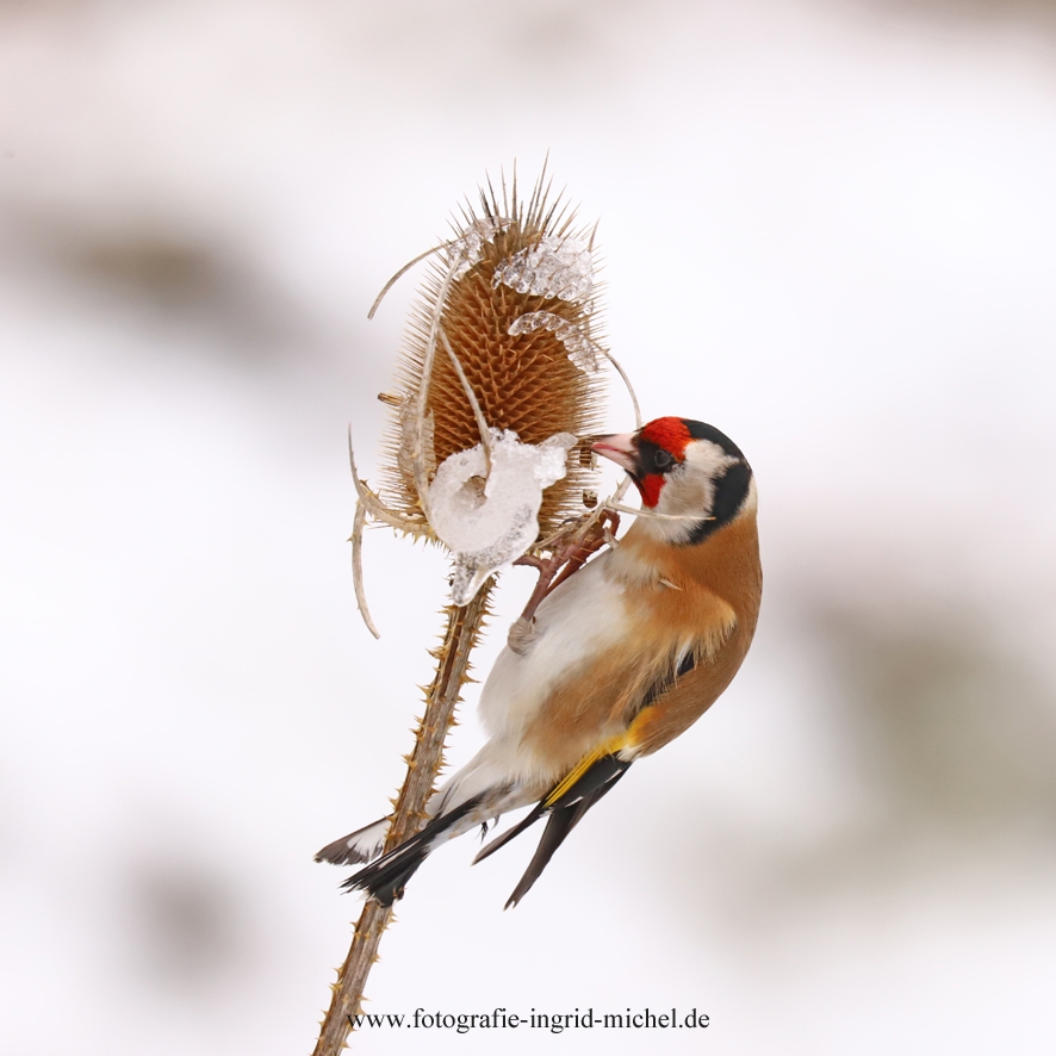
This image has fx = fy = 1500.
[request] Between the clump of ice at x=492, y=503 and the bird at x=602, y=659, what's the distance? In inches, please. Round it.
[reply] 2
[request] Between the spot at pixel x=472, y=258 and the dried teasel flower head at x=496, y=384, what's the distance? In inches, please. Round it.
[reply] 1
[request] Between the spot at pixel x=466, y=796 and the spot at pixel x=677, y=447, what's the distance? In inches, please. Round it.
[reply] 3
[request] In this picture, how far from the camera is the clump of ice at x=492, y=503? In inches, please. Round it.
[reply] 11
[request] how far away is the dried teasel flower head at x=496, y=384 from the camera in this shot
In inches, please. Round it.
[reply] 11
